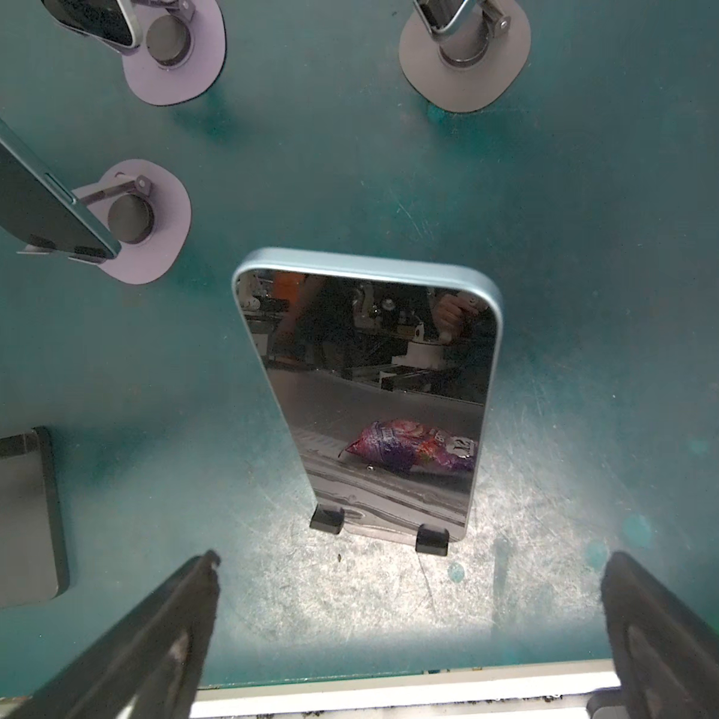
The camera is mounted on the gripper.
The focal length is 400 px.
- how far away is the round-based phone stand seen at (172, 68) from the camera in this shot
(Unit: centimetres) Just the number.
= 30.2
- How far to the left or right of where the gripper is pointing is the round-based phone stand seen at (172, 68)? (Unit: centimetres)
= left 17.8
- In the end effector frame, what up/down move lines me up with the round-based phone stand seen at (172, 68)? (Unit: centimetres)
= up 12.9
